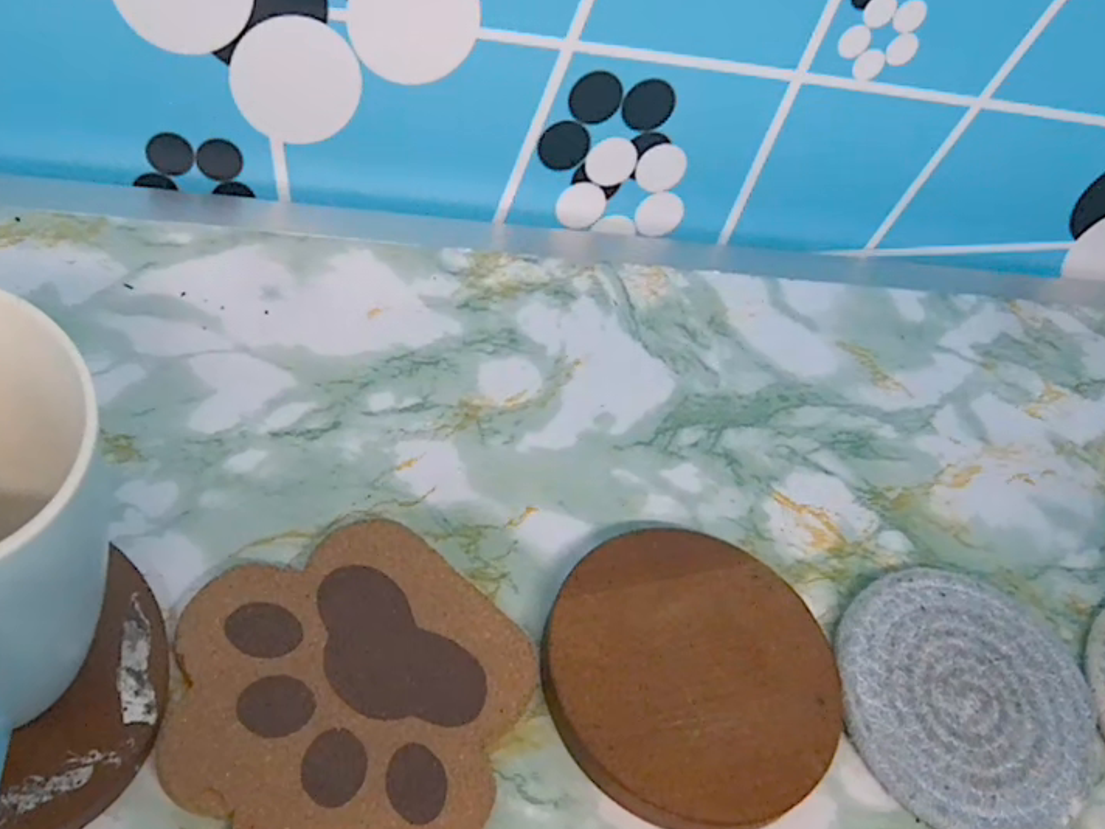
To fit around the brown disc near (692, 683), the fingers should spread 0.109 m.
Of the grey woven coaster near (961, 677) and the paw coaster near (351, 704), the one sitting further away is the grey woven coaster.
